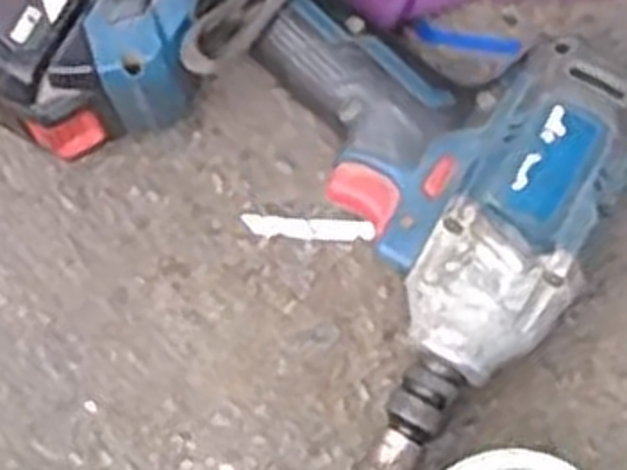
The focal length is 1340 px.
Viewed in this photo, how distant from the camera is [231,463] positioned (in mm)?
504

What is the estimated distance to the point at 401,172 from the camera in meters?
0.487

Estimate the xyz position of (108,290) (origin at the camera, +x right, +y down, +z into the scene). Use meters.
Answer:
(-0.081, 0.022, 0.529)

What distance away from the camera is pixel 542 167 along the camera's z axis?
18.39 inches

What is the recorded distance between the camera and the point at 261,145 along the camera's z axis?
539mm

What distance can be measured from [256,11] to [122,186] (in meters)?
0.096

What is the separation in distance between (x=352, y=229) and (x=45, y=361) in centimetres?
13.0

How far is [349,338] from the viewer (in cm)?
51.4

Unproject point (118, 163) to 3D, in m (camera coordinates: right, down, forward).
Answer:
(-0.078, -0.029, 0.542)

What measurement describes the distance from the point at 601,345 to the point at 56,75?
0.227 metres

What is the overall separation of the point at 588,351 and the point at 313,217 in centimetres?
11.9

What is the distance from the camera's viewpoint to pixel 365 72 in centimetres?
49.2

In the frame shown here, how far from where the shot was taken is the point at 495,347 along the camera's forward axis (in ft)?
1.530

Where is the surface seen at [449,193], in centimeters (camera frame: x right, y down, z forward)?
(4.9, -1.5, 47.9)

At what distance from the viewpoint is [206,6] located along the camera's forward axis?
0.490 metres

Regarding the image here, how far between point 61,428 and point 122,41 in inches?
5.87

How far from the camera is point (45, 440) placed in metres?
0.512
